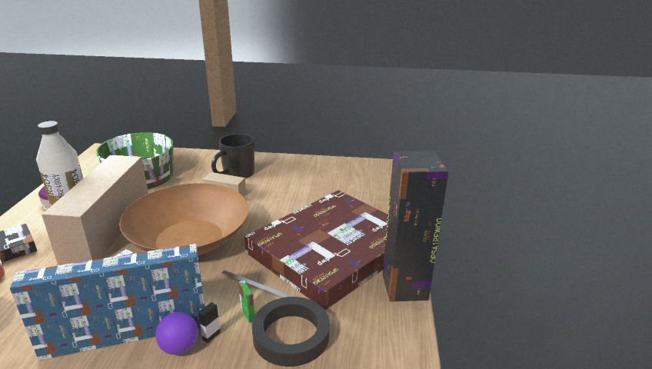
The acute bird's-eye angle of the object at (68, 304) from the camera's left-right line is 17°.
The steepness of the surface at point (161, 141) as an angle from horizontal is 83°.
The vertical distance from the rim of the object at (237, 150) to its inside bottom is 3.1 in.
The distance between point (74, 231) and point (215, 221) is 9.6 in.
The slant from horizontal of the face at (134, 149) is 82°.
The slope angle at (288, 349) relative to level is 1°.
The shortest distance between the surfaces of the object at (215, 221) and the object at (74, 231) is 0.9 in.
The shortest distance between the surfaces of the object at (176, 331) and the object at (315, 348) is 2.8 in.
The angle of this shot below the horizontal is 29°.
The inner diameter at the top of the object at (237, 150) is 2.8 in.
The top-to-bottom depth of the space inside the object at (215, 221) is 2.1 in.
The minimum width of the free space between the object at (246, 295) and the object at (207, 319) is 1.7 in.
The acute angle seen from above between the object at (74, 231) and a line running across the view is 85°.
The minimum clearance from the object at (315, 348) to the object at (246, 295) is 0.3 in.
